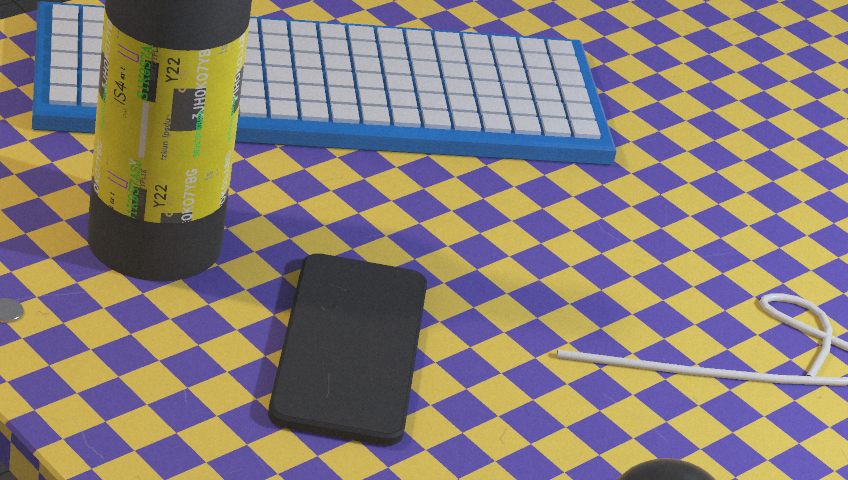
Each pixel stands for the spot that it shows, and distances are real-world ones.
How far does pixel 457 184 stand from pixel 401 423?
0.240m

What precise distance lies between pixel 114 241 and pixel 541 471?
26.9 centimetres

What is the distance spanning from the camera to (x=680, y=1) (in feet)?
5.204

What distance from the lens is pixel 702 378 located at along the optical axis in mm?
1241

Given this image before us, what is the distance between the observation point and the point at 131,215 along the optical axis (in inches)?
47.76

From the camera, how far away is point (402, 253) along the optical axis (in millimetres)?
1293

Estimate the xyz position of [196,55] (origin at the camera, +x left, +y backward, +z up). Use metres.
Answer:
(0.117, -1.154, 0.095)

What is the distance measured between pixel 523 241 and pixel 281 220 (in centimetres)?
14.3

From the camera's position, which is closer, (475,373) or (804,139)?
(475,373)

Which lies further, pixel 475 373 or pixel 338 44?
pixel 338 44

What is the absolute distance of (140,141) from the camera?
3.886ft

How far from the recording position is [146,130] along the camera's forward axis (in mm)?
1180

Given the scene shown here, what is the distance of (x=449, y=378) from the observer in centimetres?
120.7

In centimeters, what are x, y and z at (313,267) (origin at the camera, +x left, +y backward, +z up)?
(6.2, -125.5, -1.5)

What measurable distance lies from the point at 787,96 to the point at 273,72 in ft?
1.159

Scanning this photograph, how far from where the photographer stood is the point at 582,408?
1.204 metres

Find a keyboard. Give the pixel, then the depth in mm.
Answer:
[365, 88], 1401 mm

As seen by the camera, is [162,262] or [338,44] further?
[338,44]
